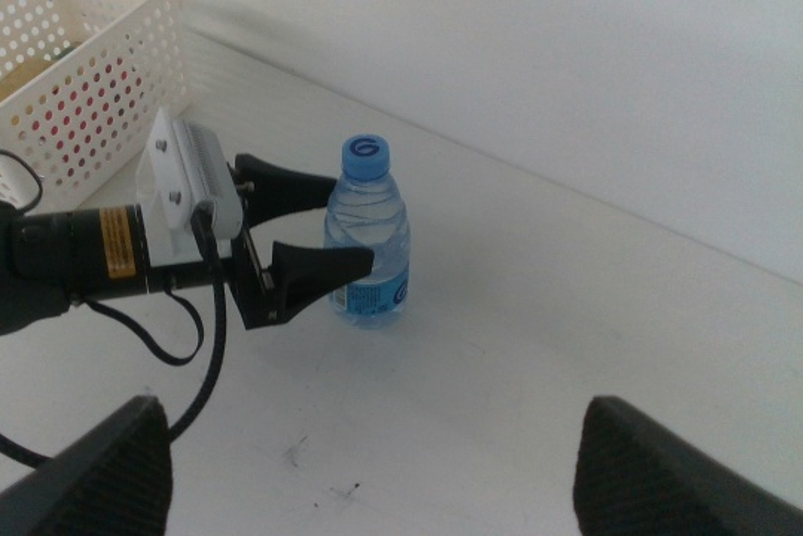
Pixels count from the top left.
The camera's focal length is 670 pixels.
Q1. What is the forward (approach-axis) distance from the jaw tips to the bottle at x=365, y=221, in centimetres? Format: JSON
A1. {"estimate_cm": 33.6}

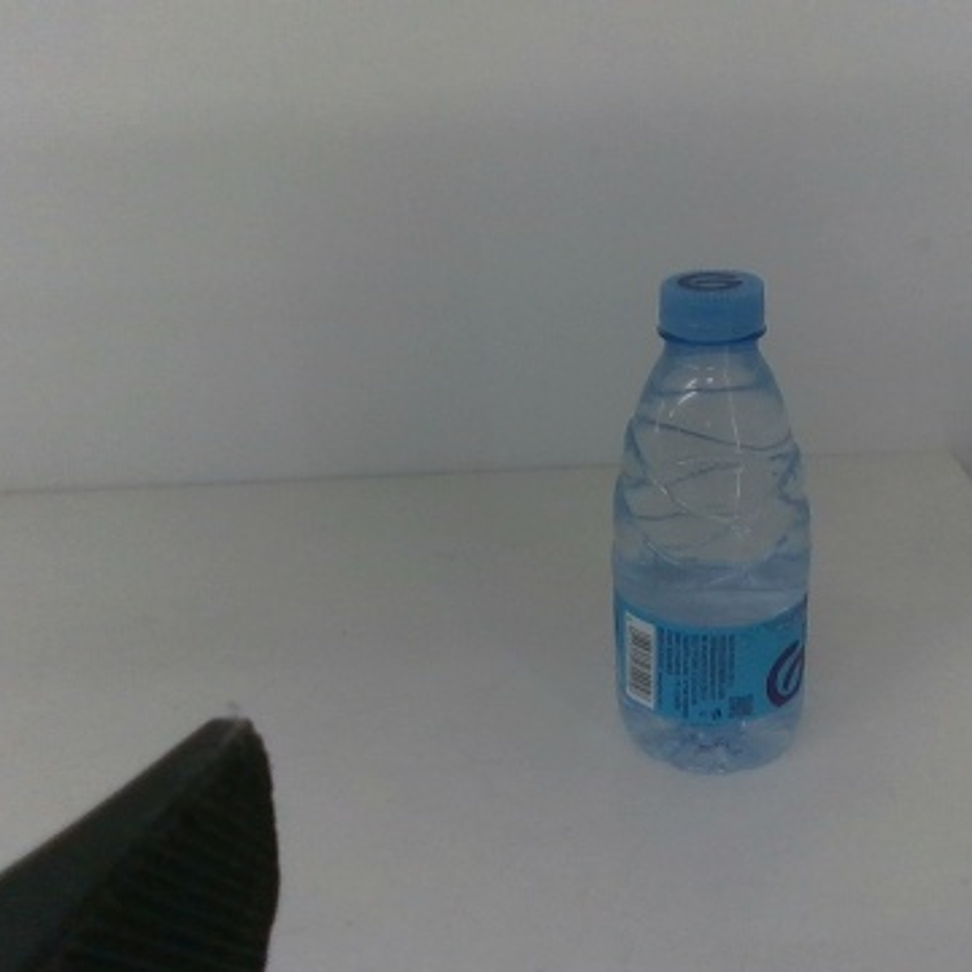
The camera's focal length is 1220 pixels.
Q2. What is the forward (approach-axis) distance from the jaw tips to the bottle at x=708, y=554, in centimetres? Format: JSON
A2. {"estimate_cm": 25.8}

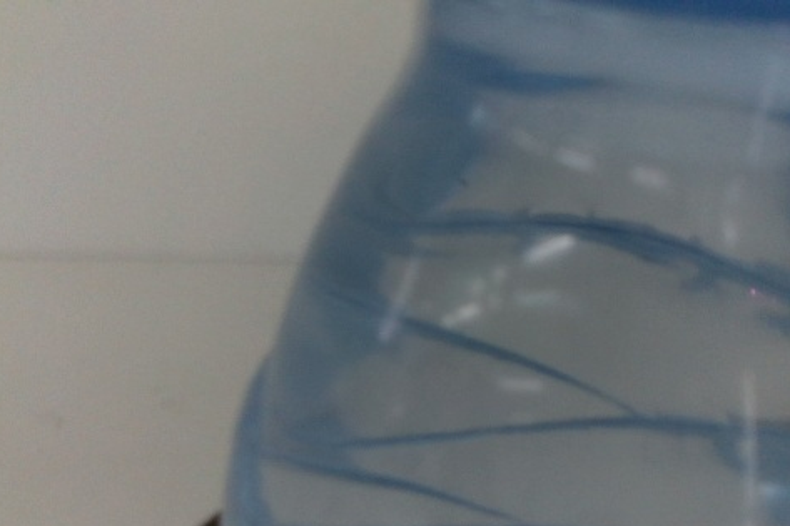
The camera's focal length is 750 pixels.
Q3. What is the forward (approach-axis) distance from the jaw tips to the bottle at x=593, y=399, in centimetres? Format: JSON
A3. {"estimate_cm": 13.2}

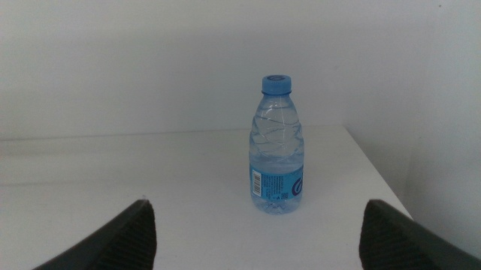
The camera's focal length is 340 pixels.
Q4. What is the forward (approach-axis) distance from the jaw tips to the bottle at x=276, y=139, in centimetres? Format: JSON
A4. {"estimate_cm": 26.1}

